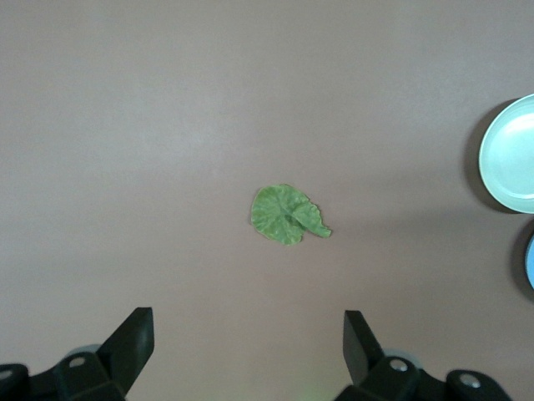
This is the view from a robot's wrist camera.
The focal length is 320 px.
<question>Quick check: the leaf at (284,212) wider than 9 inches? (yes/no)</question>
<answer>No</answer>
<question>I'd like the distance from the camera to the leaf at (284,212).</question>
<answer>Its depth is about 22.7 inches.</answer>
